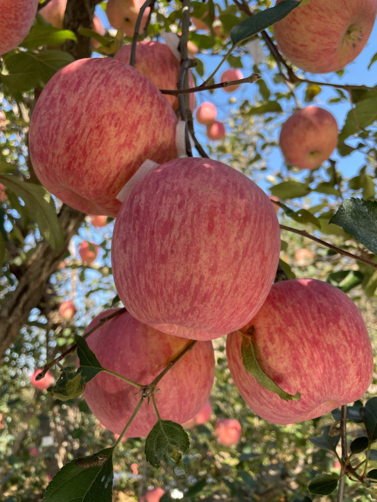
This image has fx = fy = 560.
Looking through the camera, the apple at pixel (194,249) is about 26.0cm away.
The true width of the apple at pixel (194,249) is 8.5cm.
